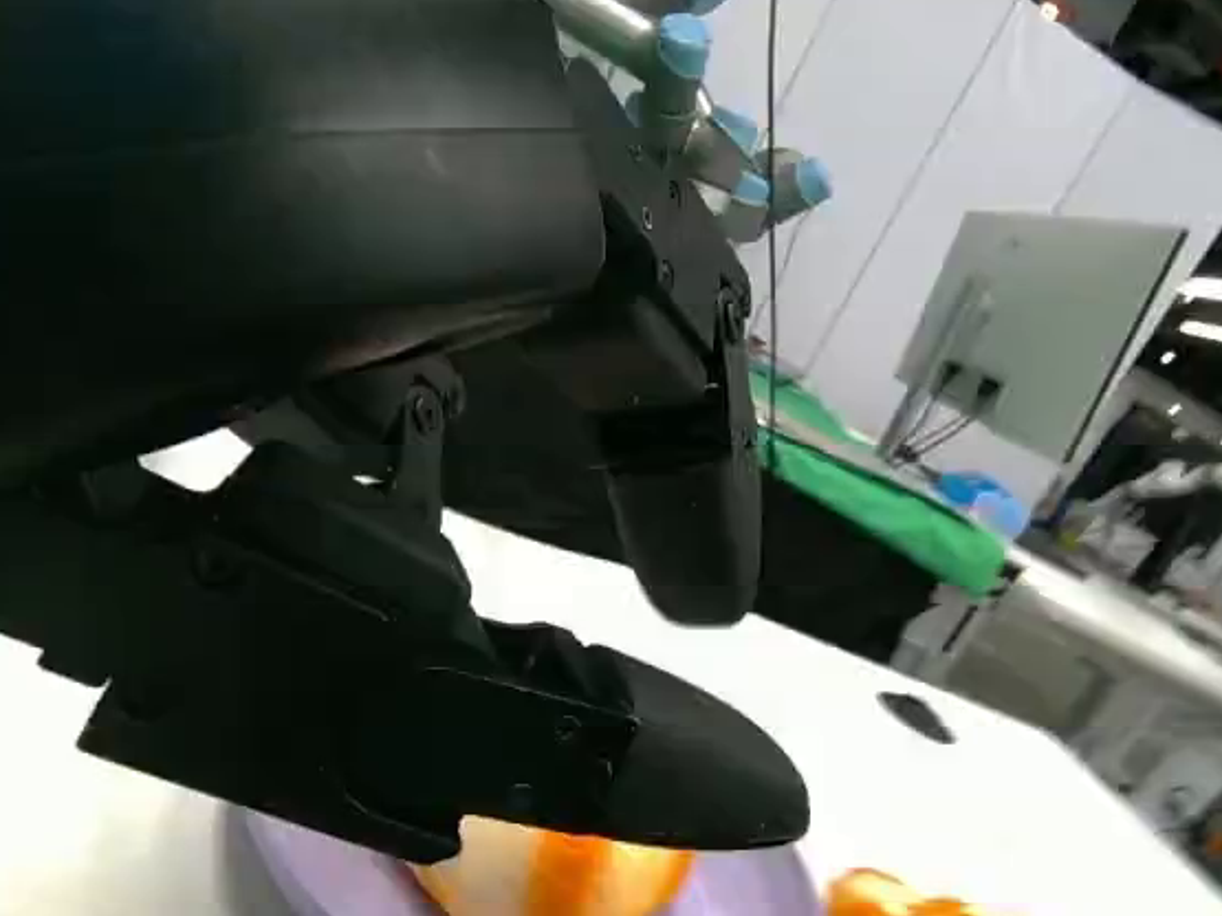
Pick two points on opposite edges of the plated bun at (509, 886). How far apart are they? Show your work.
Real size ≈ 7.4 cm
Endpoints: (412, 871), (662, 911)
Size in pixels = √((662 − 412)² + (911 − 871)²) = 253 px
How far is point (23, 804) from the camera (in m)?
0.217
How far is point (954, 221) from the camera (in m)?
2.129
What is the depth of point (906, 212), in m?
2.114
